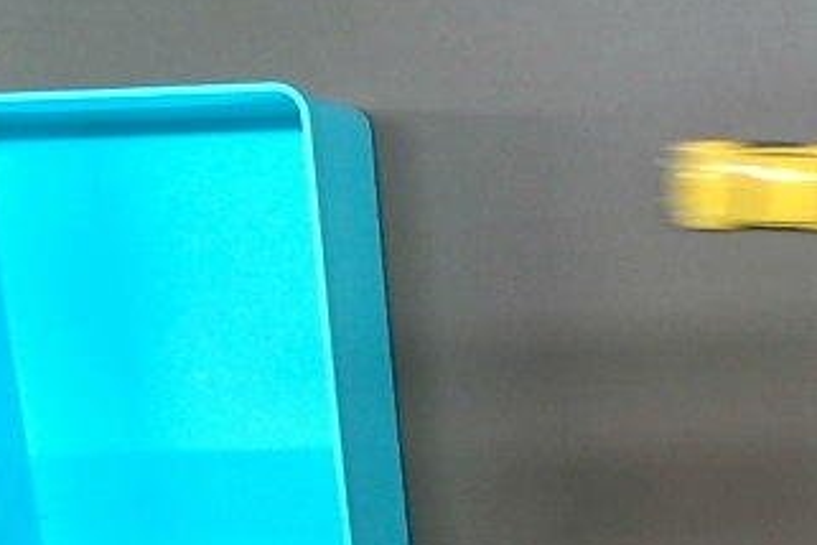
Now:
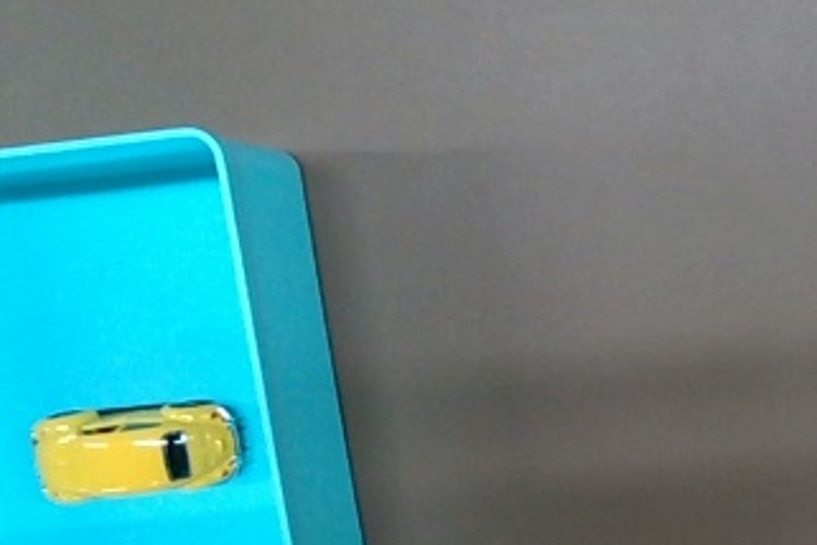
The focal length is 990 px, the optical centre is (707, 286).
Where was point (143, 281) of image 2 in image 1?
[208, 223]
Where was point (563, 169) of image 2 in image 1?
[615, 138]
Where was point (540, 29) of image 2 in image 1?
[601, 0]
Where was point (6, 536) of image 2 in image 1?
[67, 458]
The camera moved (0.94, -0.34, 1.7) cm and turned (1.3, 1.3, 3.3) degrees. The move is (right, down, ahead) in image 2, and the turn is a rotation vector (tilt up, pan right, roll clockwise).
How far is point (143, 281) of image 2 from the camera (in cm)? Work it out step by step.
Same point in image 1: (208, 223)
Lens distortion: small
Corrected for the turn = (208, 223) rotated by (-1.3, -1.3, -3.3) degrees = (178, 275)
Shift in x = 178 − 143 = 35 px
Pixels from centre = 178 − 707 = -529 px
Depth = (focal length × move right − pixels from centre × move ahead) ÷ shift = (990 × 0.94 − (-529) × 1.7) ÷ 35 = (930.6 − (-899.3)) ÷ 35 = 1829.9 ÷ 35 = 52.3 cm
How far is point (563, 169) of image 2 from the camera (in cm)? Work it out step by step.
Same point in image 1: (615, 138)
Lens distortion: small
Corrected for the turn = (615, 138) rotated by (-1.3, -1.3, -3.3) degrees = (585, 167)
Shift in x = 585 − 563 = 22 px
Pixels from centre = 585 − 707 = -122 px
Depth = (focal length × move right − pixels from centre × move ahead) ÷ shift = (990 × 0.94 − (-122) × 1.7) ÷ 22 = (930.6 − (-207.4)) ÷ 22 = 1138 ÷ 22 = 51.7 cm
